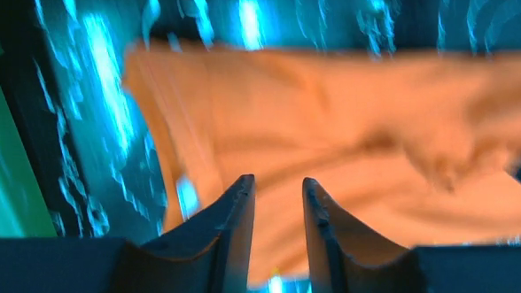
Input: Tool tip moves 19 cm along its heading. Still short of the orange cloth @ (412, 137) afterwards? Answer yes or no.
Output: no
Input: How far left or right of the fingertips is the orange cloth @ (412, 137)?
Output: It's 10.2 cm to the right.
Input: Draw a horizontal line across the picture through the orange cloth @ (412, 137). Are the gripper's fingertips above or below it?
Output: In the picture, the gripper's fingertips are below the orange cloth @ (412, 137).
